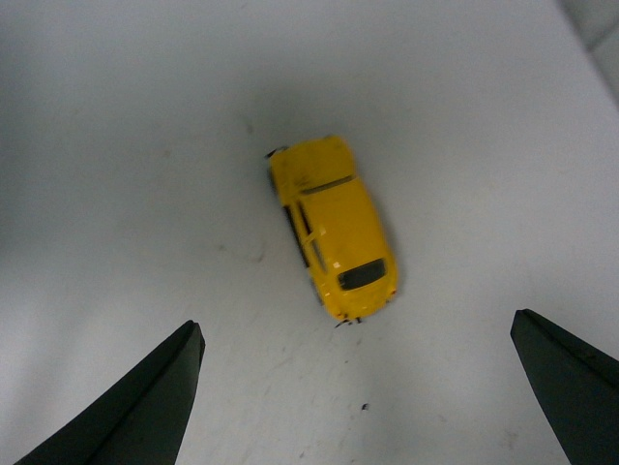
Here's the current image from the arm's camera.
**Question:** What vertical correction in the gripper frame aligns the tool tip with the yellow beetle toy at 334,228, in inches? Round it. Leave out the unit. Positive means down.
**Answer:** 1

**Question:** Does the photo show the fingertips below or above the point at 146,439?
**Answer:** above

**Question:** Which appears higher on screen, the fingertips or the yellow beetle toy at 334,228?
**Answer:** the yellow beetle toy at 334,228

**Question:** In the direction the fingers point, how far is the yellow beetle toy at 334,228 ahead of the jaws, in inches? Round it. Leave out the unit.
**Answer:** 4

